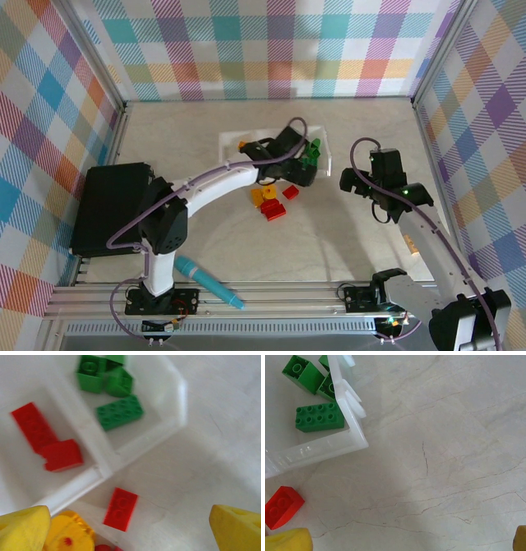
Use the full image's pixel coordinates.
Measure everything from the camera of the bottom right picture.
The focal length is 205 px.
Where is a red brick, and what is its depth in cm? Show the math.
Pixel: (280, 506)
Edges: (271, 498), (291, 518)
Apparent size = sqrt((291 - 271)**2 + (518 - 498)**2) = 28 px
True size ~ 3.7 cm
Distance = focal length * true size / apparent size = 205 * 3.7 / 28 = 27.1 cm
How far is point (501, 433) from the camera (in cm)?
25.3
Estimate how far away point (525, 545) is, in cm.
8.6
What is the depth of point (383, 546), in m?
0.251
